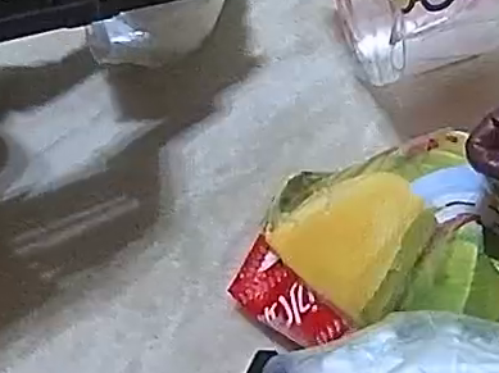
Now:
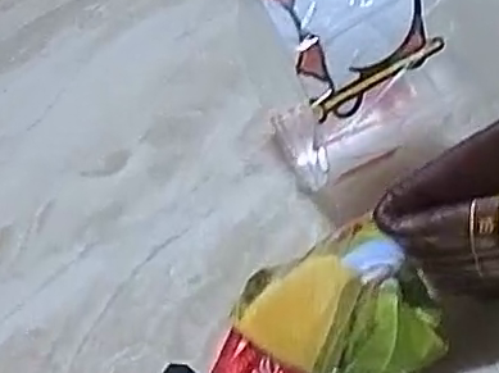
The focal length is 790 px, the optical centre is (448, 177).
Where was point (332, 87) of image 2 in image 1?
out of view
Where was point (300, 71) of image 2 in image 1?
out of view
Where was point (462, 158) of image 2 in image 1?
out of view
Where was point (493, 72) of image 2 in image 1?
out of view
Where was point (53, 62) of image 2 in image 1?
out of view
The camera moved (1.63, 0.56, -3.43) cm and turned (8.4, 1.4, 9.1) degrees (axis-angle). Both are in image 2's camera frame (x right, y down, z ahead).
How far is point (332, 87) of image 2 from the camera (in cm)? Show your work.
In image 1: out of view, so can't triangulate
Estimated depth ≈ 20.3 cm
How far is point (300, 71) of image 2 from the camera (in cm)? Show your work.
In image 1: out of view, so can't triangulate
Estimated depth ≈ 20.0 cm
